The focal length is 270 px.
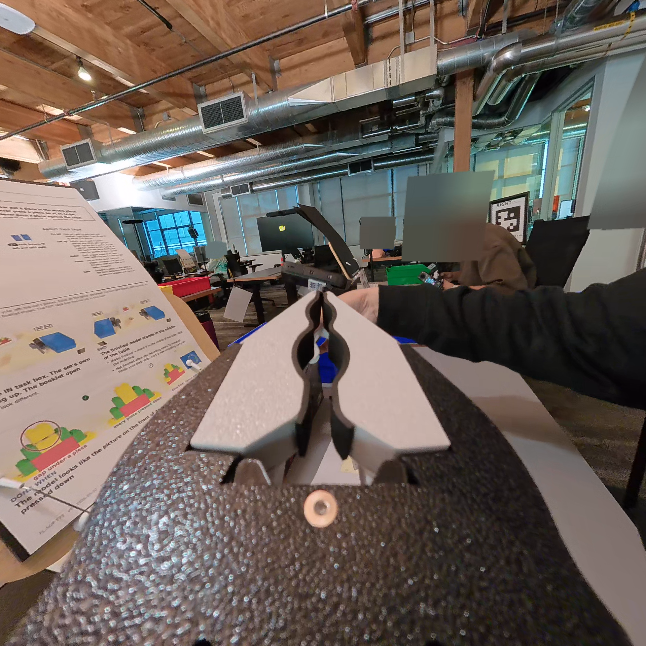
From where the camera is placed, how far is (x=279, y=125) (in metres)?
3.667

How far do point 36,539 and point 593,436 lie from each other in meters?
2.058

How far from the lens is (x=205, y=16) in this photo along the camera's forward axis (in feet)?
8.285

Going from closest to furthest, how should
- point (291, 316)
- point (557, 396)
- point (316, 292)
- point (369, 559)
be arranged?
point (369, 559) < point (291, 316) < point (316, 292) < point (557, 396)

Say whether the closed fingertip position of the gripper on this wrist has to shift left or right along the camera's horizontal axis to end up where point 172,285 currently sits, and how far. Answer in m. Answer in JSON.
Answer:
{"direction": "left", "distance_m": 1.127}

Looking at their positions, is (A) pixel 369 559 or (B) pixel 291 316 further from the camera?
(B) pixel 291 316

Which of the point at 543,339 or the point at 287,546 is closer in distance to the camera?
the point at 287,546

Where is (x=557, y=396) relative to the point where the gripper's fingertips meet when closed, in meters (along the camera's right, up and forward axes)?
(1.522, -0.491, 1.606)

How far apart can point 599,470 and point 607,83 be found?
12.539 feet

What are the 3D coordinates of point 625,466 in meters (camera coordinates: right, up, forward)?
(1.354, -0.641, 1.214)

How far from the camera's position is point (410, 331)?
1.342ft

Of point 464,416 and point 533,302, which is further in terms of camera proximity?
point 533,302

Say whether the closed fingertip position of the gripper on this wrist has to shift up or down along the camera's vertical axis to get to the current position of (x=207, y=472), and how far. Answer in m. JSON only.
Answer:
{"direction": "down", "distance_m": 0.047}

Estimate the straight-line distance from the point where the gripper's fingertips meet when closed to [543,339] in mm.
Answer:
356

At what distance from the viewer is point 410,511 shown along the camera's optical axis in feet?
0.163

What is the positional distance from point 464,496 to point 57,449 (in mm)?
397

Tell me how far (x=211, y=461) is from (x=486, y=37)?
4788mm

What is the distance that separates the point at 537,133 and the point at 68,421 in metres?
6.840

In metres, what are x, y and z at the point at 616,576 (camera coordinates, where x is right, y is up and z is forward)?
(0.284, -0.246, 0.263)

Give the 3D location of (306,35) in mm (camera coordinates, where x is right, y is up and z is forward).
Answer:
(-209, 3536, 3333)

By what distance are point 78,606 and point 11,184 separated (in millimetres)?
594

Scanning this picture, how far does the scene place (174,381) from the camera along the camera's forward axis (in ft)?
1.378

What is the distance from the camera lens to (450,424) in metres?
0.070

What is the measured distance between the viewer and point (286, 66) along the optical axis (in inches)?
146.54

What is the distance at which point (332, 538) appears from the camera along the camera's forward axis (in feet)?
0.152

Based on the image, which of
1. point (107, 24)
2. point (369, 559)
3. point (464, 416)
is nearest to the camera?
point (369, 559)

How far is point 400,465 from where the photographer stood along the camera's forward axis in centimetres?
6.1
